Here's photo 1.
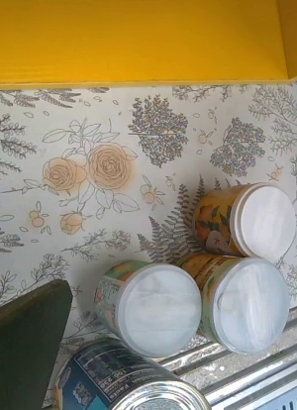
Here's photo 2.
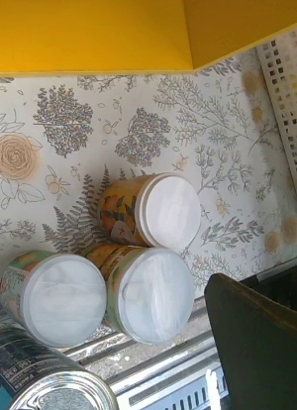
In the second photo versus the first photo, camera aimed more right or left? right
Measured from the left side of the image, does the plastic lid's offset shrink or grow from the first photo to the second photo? shrink
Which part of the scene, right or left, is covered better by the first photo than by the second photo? left
